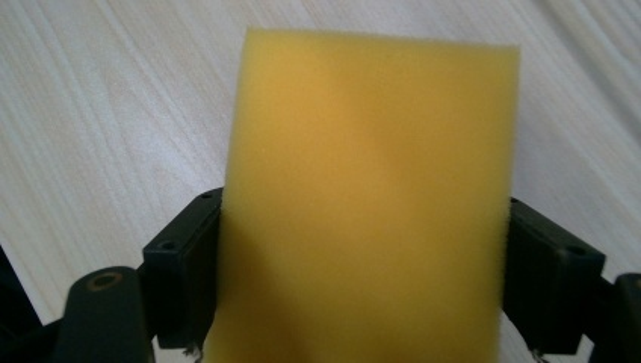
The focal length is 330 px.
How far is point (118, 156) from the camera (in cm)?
12.7
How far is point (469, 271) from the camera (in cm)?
7.5
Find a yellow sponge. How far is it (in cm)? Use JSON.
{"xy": [371, 198], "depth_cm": 7.5}
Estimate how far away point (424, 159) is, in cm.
7.5
